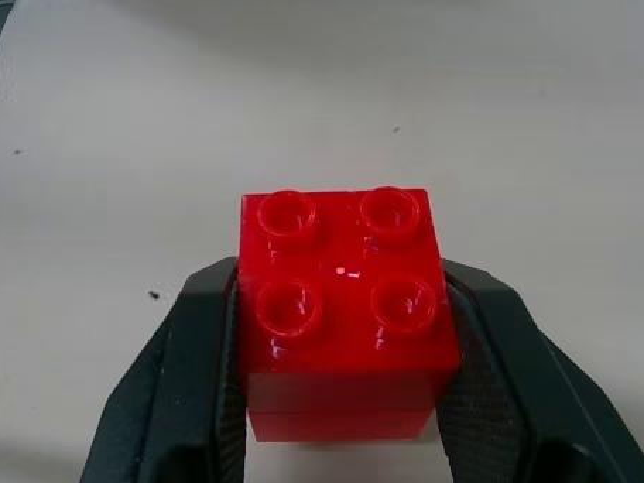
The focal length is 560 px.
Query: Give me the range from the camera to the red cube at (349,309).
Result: 0.08 m
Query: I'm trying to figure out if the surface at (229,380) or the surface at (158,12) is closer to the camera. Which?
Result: the surface at (229,380)
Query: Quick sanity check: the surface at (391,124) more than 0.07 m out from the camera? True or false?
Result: true
